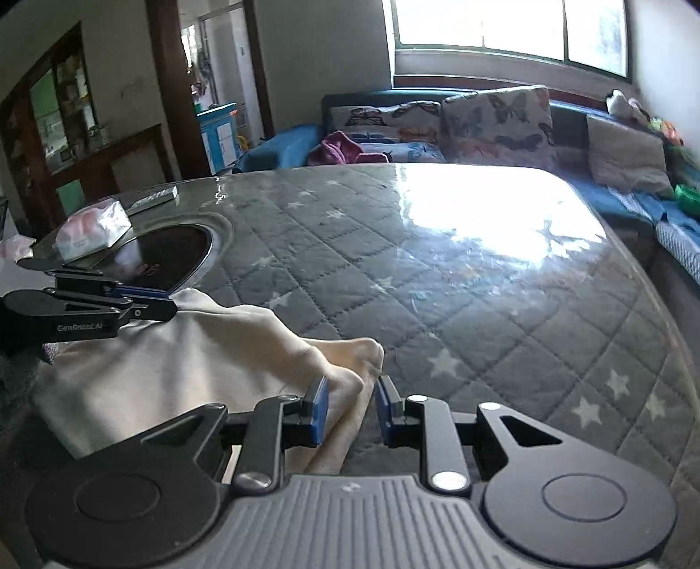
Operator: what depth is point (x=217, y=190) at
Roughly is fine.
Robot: It's roughly 57 cm from the lens.
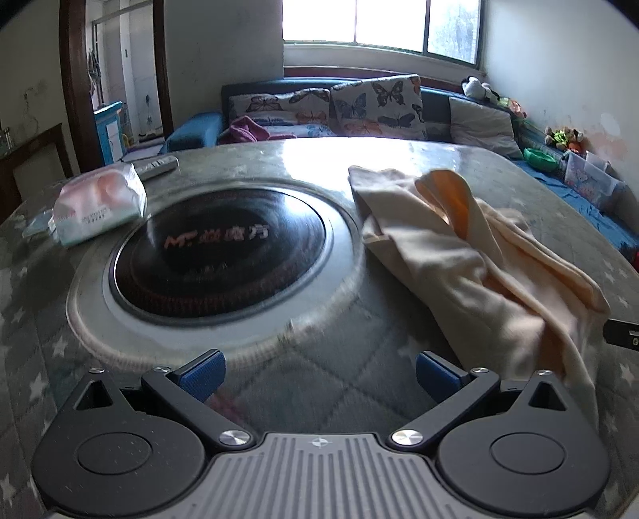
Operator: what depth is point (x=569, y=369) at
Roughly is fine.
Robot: It's roughly 12 cm from the lens.
